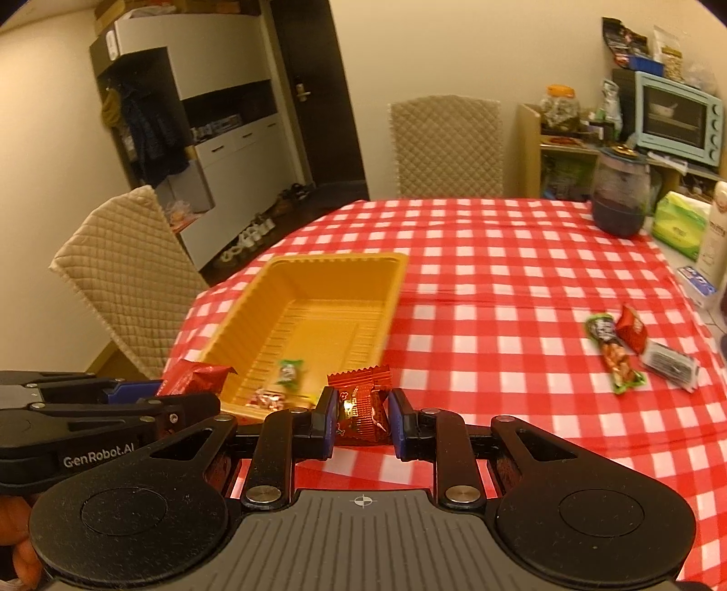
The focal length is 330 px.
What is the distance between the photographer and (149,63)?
4.938 ft

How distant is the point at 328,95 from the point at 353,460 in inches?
129.55

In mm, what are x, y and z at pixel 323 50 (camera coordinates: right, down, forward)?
(-357, -2442, 2434)

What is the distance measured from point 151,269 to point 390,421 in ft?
3.435

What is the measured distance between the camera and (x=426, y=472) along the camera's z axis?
11.20 inches

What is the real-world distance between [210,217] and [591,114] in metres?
2.388

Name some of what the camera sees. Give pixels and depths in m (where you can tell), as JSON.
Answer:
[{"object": "bench", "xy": [500, 282], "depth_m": 0.474}, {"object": "green-wrapped sweet", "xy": [290, 373], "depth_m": 0.391}, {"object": "green tissue pack", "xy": [679, 225]}, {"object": "smaller red-brown foil snack", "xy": [361, 407], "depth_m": 0.133}, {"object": "pale blue toaster oven", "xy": [677, 118]}, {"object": "small red-and-white wrapped sweet", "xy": [266, 399], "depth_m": 0.363}]

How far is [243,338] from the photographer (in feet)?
1.402

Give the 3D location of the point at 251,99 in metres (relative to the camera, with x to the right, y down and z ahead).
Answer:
(-1.004, -1.935, 2.508)

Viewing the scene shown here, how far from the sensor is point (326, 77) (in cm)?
260.9

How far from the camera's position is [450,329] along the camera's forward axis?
0.419 meters

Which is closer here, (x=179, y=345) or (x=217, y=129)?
(x=179, y=345)

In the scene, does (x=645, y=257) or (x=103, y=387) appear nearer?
(x=103, y=387)

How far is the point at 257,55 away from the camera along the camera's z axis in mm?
2320

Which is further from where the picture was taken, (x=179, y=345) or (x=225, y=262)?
(x=225, y=262)

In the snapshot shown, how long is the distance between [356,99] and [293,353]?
1.361 m

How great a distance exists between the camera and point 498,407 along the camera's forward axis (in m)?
0.322

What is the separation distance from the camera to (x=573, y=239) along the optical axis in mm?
529
